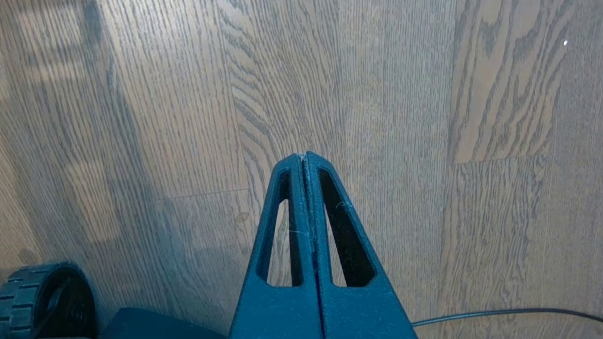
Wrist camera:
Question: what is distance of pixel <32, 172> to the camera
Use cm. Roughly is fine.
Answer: 47

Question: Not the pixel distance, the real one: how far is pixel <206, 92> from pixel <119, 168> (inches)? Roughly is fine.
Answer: 6

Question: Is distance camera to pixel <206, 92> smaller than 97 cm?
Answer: yes

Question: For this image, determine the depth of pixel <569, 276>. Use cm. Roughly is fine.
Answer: 58

